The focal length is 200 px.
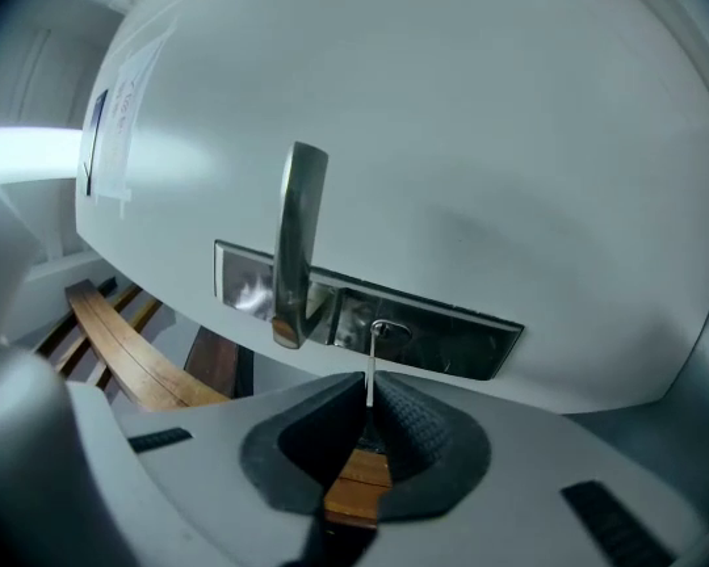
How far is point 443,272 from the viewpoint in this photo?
0.524 ft

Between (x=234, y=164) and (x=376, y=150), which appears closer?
(x=376, y=150)

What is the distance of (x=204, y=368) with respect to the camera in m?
0.65

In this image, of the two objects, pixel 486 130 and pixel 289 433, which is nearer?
pixel 289 433

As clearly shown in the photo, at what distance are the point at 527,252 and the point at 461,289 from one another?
69 millimetres

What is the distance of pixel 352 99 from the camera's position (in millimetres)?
127

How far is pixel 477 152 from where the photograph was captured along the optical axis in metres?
0.12

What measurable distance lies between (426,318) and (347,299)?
0.240ft

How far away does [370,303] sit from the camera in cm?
17.6

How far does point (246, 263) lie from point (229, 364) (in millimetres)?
764

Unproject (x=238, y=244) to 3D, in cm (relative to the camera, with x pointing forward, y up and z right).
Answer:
(19.2, 4.0, -12.2)

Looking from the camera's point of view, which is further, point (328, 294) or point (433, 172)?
point (328, 294)

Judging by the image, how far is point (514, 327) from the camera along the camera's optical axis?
0.16 m

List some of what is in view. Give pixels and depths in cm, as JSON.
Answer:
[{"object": "lever handle", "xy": [297, 240], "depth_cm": 11.0}, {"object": "keyhole", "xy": [386, 330], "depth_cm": 18.2}]

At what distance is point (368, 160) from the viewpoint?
0.14 metres

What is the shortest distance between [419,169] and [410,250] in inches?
2.57

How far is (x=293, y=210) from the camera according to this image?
0.10 metres

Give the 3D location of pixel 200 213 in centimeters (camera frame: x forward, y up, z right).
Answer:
(19.2, 7.9, -17.9)
